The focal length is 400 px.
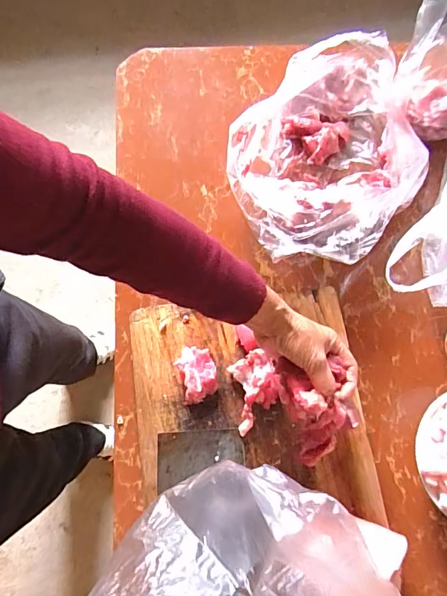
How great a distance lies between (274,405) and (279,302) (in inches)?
5.77

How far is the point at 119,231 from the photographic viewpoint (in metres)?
0.292

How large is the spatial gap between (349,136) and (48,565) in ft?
3.864

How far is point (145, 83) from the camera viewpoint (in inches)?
24.38

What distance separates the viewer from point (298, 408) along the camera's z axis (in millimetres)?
421

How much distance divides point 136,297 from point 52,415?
740 millimetres

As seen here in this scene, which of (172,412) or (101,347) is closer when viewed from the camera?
(172,412)

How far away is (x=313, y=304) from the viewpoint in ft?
1.759

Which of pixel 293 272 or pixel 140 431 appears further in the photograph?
pixel 293 272

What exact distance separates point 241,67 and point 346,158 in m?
0.225

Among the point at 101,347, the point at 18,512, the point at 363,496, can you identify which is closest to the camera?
the point at 363,496

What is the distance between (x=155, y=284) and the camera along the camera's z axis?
34.2 cm

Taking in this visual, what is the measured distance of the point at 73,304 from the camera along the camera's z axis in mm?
1142

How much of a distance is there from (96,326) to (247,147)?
0.742m

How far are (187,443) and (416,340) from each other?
1.109ft

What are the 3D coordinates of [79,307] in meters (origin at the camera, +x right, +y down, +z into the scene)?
(-0.410, 0.028, 1.139)

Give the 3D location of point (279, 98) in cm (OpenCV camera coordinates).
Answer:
(7.8, -28.0, 55.3)

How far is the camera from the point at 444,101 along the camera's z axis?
582 mm

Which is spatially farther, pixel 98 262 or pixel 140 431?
pixel 140 431

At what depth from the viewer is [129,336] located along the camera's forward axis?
528 mm

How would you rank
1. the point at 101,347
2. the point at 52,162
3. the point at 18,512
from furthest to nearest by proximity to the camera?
the point at 101,347 > the point at 18,512 > the point at 52,162

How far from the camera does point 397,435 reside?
526mm

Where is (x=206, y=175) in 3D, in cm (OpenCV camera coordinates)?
(-2.6, -18.3, 59.1)
